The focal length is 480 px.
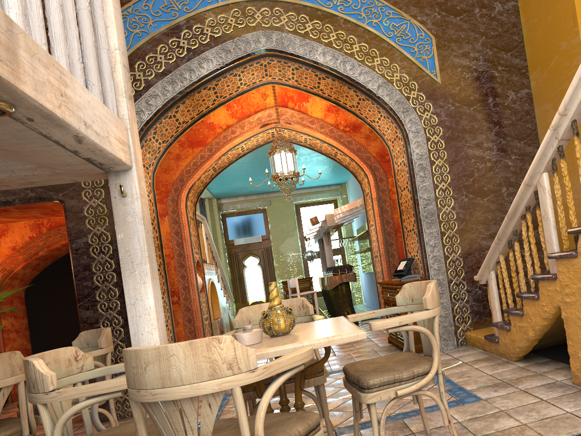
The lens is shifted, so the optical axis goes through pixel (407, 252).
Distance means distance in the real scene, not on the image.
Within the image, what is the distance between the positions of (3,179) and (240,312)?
207 cm

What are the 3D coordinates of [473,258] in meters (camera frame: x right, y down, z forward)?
(0.96, 0.08, 7.00)

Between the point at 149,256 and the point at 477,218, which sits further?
the point at 477,218

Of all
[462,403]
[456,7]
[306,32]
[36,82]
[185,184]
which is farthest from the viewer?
[185,184]

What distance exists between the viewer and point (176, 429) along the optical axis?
1.94 m

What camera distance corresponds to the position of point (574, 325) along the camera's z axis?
415 centimetres

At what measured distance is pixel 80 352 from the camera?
9.12 feet

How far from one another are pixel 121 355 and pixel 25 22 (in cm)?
433

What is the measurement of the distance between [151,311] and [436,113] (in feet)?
15.1

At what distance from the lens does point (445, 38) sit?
7.05m

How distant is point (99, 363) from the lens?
13.7ft

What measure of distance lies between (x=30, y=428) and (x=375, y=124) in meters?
5.75

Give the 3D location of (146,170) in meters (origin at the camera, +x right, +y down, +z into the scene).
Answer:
(-3.61, -1.14, 6.64)

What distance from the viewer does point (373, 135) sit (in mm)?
10003

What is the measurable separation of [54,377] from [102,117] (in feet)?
6.77

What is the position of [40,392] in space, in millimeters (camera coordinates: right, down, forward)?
(-1695, 648, 2250)

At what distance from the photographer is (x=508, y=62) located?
7.27 meters

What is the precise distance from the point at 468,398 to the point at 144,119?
5108 millimetres

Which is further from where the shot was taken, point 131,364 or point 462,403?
point 462,403

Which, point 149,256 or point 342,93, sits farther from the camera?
point 342,93

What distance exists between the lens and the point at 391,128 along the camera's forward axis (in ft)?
23.7

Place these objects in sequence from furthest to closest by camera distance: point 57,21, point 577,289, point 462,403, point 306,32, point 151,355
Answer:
point 306,32
point 462,403
point 577,289
point 57,21
point 151,355

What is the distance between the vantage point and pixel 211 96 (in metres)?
6.83
